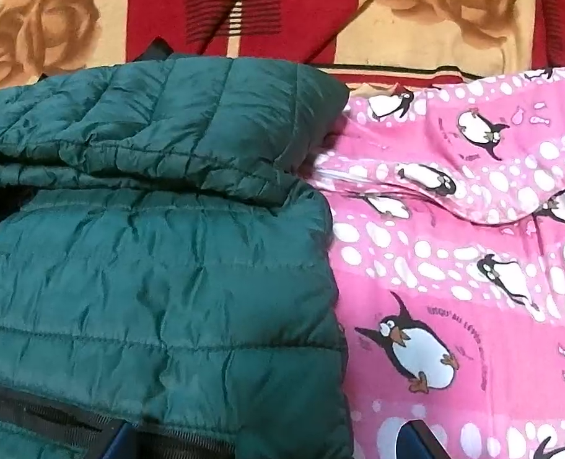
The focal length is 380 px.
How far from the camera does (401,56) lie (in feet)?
1.26

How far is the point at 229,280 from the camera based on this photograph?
0.17m

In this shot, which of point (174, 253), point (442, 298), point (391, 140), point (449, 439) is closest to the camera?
point (449, 439)

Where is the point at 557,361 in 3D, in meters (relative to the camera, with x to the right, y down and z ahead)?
(0.171, 0.068, 0.180)

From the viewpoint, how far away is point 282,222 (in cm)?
20.2

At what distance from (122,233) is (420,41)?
1.249ft

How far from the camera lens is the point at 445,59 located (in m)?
0.38

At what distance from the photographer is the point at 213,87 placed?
0.27m

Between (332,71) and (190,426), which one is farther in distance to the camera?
(332,71)

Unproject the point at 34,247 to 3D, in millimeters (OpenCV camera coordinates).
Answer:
(-133, 3, 176)

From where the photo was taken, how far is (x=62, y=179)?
22.1cm

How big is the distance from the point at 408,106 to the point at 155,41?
269 mm

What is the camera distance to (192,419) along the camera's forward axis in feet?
0.38

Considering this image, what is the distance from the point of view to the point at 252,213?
0.690 feet

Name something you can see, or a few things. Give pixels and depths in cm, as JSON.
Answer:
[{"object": "pink cover", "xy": [536, 287], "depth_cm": 23.8}]

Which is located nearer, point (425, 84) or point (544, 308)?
point (544, 308)

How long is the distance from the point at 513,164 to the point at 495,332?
0.606ft

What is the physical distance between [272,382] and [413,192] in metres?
0.23
